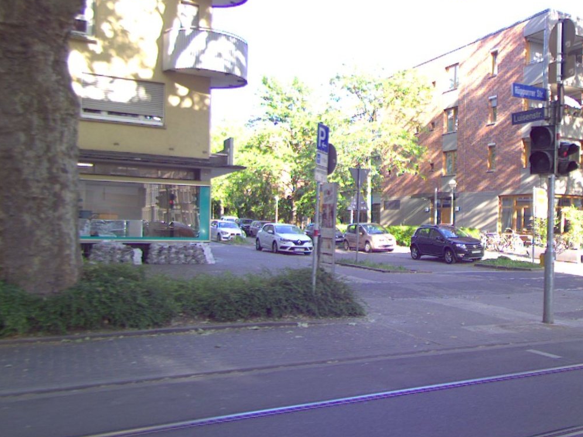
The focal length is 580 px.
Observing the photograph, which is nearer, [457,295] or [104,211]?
[457,295]

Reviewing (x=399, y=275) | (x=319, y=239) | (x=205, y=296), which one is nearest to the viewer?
(x=205, y=296)

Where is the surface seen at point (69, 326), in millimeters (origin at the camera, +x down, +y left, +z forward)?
(1283, 2691, 7513)

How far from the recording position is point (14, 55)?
7.38m

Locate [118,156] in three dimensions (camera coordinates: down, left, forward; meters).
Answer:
(-1.74, 4.96, 17.73)

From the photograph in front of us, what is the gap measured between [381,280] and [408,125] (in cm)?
3418

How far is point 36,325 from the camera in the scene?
7.41m

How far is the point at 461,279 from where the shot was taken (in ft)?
48.6

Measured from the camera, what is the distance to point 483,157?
3707cm

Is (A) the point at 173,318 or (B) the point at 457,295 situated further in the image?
(B) the point at 457,295

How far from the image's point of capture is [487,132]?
120 ft

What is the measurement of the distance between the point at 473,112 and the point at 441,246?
16593 millimetres

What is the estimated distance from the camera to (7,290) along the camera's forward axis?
735 cm

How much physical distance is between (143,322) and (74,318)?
0.85m

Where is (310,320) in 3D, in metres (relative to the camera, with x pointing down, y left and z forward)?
(1.43, -0.29, 8.48)

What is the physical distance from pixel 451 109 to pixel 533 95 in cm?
3466

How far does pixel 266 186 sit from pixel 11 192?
57.1 meters

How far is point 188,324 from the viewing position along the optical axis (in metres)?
7.84

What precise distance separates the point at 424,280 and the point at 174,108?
32.4 feet

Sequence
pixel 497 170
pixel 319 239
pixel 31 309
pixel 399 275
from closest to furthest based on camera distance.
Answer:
pixel 31 309 < pixel 319 239 < pixel 399 275 < pixel 497 170

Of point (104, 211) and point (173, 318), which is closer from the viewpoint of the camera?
point (173, 318)

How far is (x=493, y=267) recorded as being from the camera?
61.7 ft

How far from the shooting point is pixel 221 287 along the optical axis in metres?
8.79
